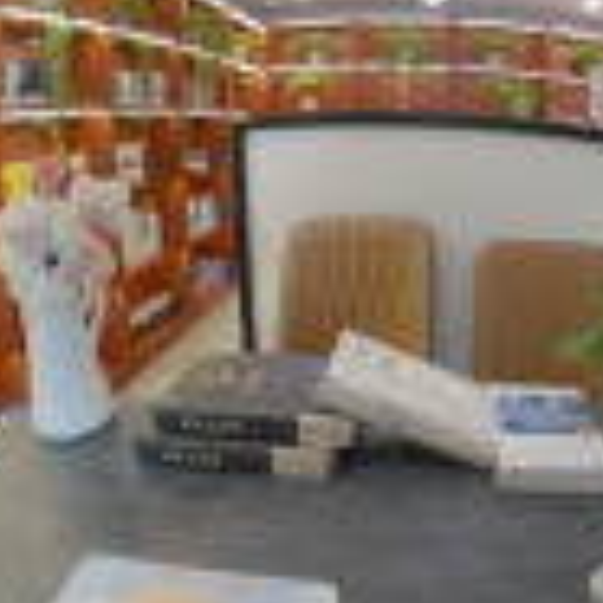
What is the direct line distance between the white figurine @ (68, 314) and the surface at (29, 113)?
About 174.0 centimeters, straight-line.

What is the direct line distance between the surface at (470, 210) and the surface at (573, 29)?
About 359.5 centimeters, straight-line.

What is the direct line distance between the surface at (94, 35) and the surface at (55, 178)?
About 222.0 centimeters, straight-line.

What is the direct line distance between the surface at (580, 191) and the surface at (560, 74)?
About 338.2 centimeters, straight-line.

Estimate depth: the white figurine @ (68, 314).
About 68.0 centimeters from the camera.

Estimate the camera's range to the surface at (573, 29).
Estimated at 391.3 centimeters.

